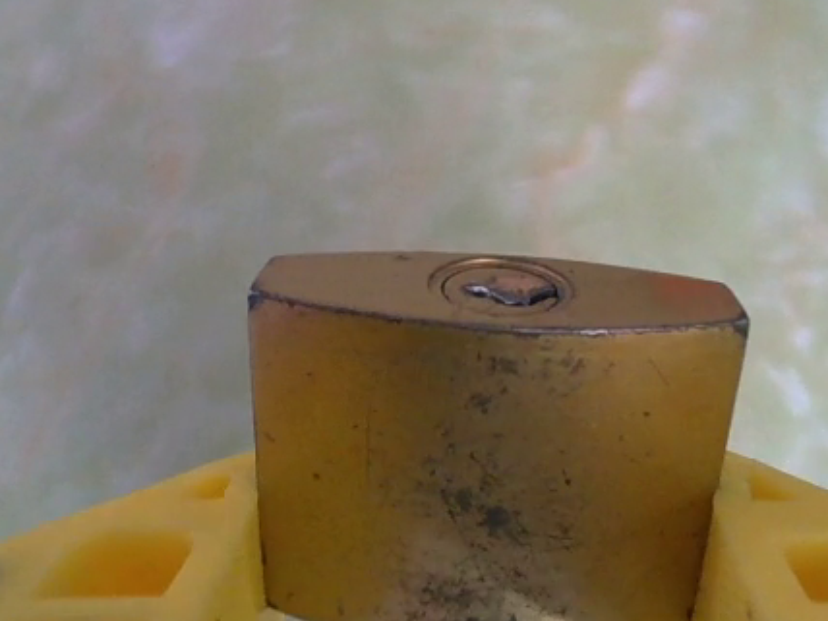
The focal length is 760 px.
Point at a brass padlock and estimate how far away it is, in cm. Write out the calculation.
Pixel: (492, 432)
Edge pixels: (256, 441), (719, 467)
Apparent size = √((719 - 256)² + (467 - 441)²) = 464 px
Actual size ≈ 4.6 cm
Distance = focal length × actual size / apparent size = 760 × 4.6 / 464 = 7.5 cm
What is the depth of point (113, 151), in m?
0.242
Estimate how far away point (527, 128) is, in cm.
22.4
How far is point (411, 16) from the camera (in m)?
0.235
